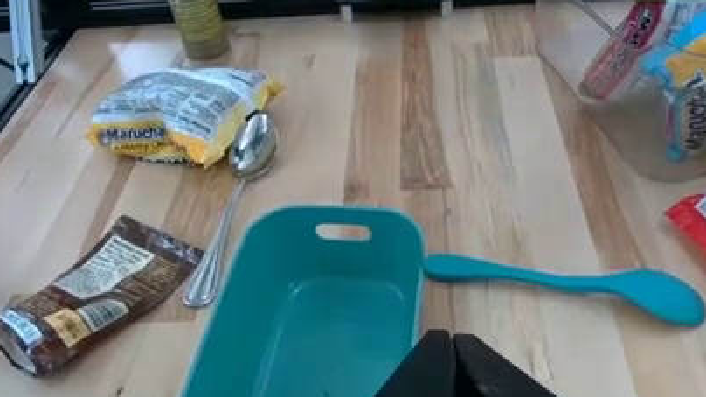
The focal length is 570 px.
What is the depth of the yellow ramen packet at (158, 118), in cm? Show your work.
True size ~ 12.8 cm
Edge pixels: (91, 118), (247, 118)
Apparent size = 247 - 91 = 156 px
Distance = focal length * true size / apparent size = 570 * 12.8 / 156 = 46.8 cm
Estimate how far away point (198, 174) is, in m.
0.457
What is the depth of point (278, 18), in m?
0.624
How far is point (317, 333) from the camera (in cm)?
34.5
